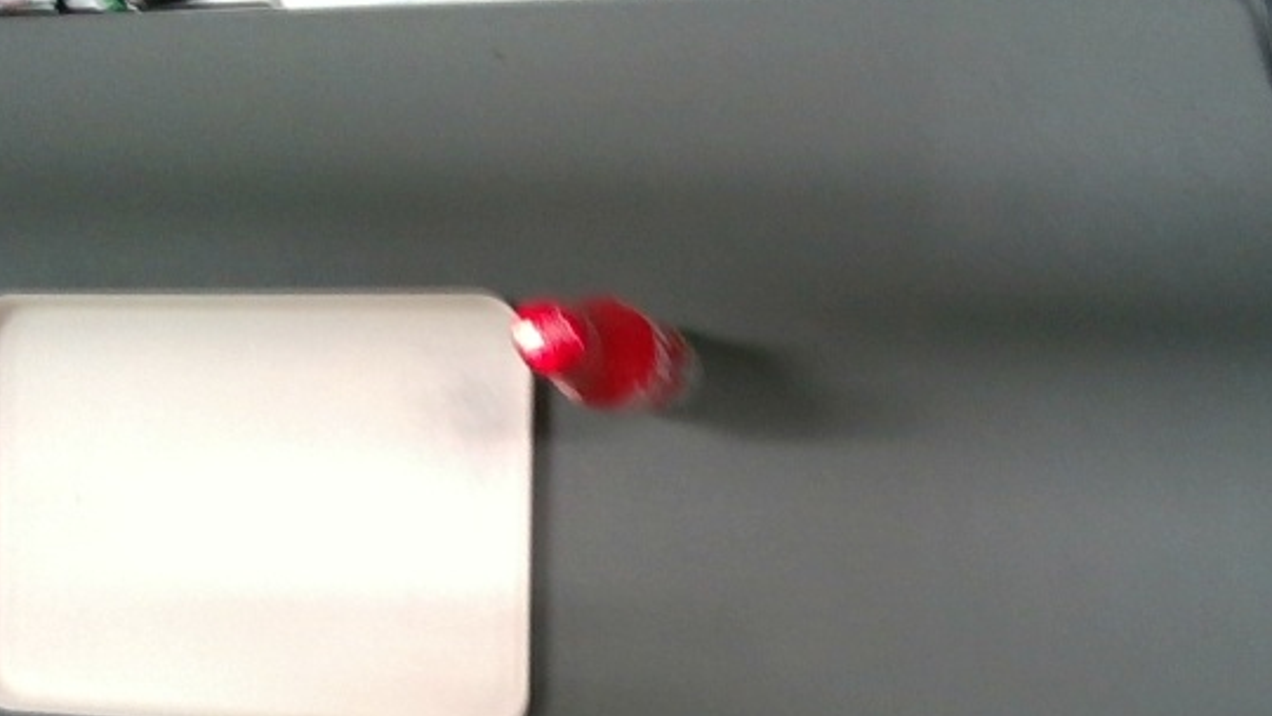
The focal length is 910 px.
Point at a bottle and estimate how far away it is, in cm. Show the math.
Position in the image: (611, 361)
Endpoints: (604, 297), (604, 408)
Size in the image = 408 − 297 = 111 px
Real size ≈ 5.0 cm
Distance = focal length × real size ÷ size in the image = 910 × 5.0 ÷ 111 = 41.0 cm
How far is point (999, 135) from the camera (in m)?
0.497
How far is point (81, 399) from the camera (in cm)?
57.4
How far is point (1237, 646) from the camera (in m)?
0.492
